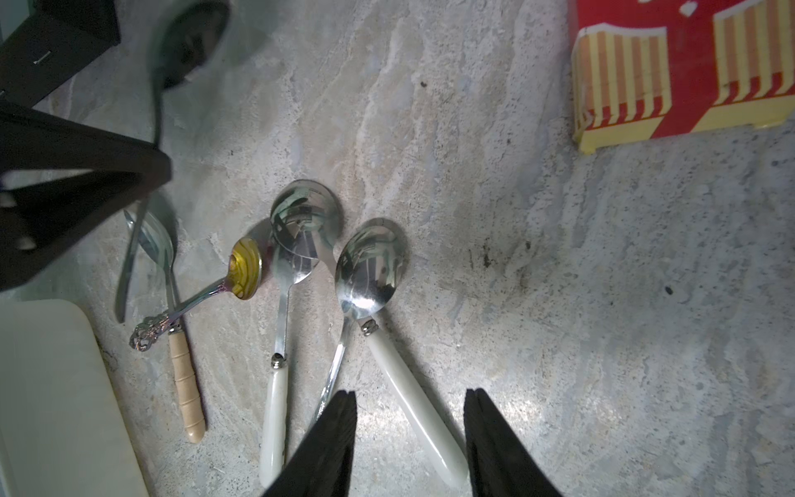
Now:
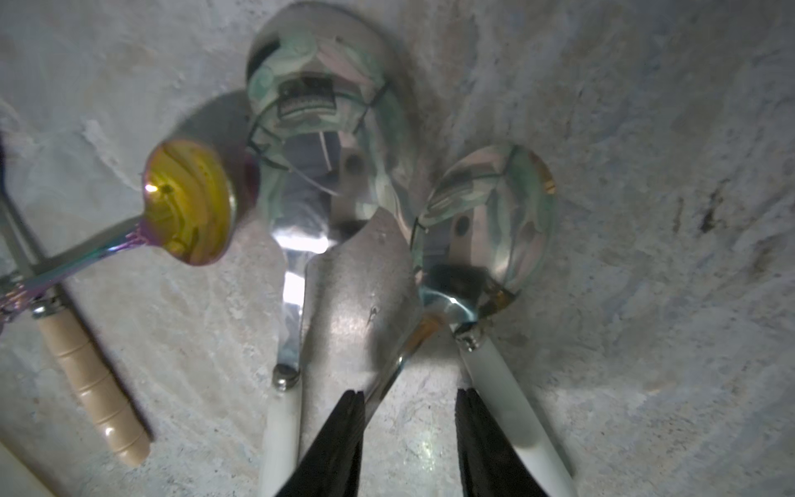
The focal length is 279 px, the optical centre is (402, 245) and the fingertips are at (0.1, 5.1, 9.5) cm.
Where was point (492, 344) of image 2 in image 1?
[389, 341]
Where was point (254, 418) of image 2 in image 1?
[265, 408]
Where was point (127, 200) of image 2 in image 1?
[221, 269]
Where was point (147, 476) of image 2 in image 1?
[198, 463]
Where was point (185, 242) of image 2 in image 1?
[242, 284]
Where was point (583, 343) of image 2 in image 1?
[443, 341]
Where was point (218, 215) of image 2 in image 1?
[255, 270]
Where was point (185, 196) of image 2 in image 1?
[244, 262]
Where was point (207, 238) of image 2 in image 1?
[250, 282]
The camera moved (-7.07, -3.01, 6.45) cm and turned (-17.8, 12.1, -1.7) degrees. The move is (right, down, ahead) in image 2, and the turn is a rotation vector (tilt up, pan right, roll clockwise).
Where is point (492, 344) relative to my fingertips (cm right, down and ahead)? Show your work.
Match in image 1: (389, 341)
Lens distortion: small
Without the rotation = (389, 341) rotated by (17.8, -12.1, 1.7) degrees = (329, 251)
Parallax in x = 329 − 492 = -163 px
Pixels from centre = 329 − 402 = -73 px
Depth = (focal length × move right − pixels from centre × move ahead) / parallax = (279 × (-7.07) − (-73) × 6.45) / (-163) = (-1972.53 − (-470.85)) / (-163) = -1501.68 / (-163) = 9.2 cm
Right of the camera ≈ 2.9 cm
Down from the camera ≈ 3.0 cm
Offset = (right, down, depth) − fingertips = (2.9, 3.0, 9.2) − (0.1, 5.1, 9.5) = (2.8, -2.1, -0.3) cm
Between the fingers? no
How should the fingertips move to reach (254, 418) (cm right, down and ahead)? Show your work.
Match in image 1: (265, 408)
Lens distortion: small
Without the rotation = (265, 408) rotated by (17.8, -12.1, 1.7) degrees = (202, 315)
Parallax in y = 315 − 418 = -103 px
Pixels from centre = 315 − 245 = 70 px
Depth = (focal length × move down − pixels from centre × move ahead) / parallax = (279 × (-3.01) − 70 × 6.45) / (-103) = (-839.79 − 451.5) / (-103) = -1291.29 / (-103) = 12.5 cm
Right of the camera ≈ -6.7 cm
Down from the camera ≈ 7.3 cm
Offset = (right, down, depth) − fingertips = (-6.7, 7.3, 12.5) − (0.1, 5.1, 9.5) = (-6.8, 2.2, 3.0) cm
Between the fingers? no
